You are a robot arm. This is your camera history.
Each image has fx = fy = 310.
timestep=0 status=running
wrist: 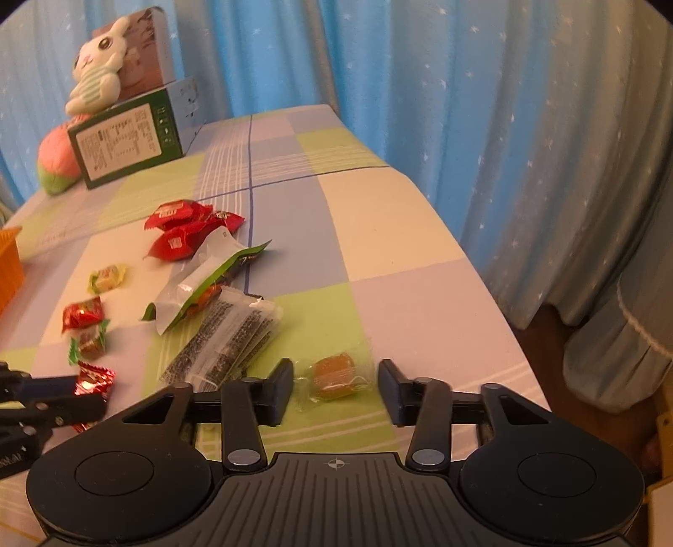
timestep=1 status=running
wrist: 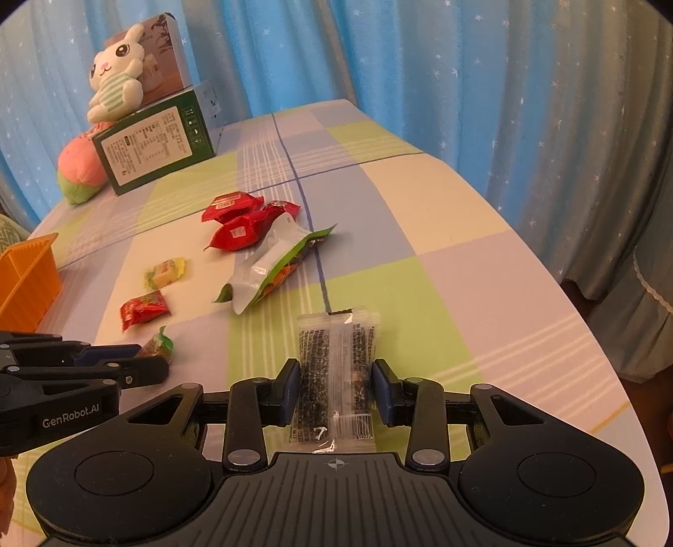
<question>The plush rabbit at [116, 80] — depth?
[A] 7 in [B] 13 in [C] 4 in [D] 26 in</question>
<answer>B</answer>
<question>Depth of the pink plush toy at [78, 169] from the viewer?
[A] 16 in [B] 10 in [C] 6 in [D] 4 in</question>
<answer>A</answer>
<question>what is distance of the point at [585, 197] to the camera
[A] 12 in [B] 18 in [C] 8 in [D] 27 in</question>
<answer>D</answer>
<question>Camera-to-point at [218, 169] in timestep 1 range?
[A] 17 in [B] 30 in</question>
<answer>A</answer>
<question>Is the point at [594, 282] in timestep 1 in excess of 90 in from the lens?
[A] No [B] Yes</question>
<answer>A</answer>
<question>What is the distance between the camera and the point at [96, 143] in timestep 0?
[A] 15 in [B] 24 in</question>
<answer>A</answer>
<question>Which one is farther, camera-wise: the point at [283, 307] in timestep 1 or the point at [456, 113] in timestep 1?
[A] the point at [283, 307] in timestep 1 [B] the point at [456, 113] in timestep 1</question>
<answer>B</answer>
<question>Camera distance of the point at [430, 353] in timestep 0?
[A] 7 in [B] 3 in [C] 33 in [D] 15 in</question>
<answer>A</answer>
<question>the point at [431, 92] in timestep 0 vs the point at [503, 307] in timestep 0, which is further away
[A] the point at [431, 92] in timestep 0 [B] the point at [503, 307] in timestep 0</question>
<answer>B</answer>
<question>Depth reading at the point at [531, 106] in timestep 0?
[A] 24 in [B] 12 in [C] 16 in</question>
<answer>A</answer>
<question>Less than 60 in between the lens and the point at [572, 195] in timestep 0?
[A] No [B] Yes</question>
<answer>B</answer>
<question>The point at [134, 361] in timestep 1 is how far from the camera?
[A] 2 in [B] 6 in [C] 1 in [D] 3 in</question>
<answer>B</answer>
